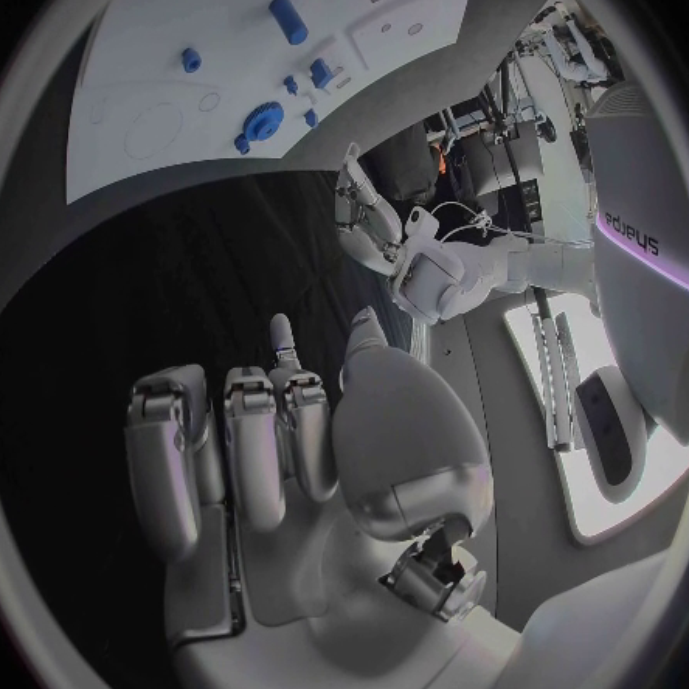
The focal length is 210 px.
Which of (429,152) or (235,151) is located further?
(429,152)

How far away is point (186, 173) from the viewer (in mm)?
208

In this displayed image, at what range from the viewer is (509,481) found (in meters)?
1.057

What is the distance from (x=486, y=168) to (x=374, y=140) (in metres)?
1.122

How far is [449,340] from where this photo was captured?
209.7cm

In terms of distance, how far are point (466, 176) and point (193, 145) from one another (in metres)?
2.670

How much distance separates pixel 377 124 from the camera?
476 millimetres

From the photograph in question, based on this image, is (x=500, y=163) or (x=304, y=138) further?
(x=500, y=163)

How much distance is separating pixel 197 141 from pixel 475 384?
2.047 metres

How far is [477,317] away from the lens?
2.106 m

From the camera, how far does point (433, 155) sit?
1.255 meters

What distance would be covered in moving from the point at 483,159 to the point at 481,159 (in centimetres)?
1.2

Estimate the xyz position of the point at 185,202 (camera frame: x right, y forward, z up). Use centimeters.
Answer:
(-26.7, 25.7, 19.3)

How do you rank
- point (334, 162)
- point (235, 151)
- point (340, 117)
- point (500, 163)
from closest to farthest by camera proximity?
point (235, 151)
point (340, 117)
point (334, 162)
point (500, 163)

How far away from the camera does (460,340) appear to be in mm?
2021

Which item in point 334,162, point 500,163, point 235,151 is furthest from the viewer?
point 500,163

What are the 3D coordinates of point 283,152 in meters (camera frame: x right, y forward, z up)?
(-0.126, 0.352, 0.320)

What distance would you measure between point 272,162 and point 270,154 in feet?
0.160

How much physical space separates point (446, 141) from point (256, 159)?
1.551 metres

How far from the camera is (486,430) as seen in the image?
1.352 m

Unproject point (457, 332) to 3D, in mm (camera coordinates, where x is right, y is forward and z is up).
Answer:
(1245, 2109, 104)

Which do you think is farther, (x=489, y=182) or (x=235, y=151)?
(x=489, y=182)

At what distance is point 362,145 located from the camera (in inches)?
23.45
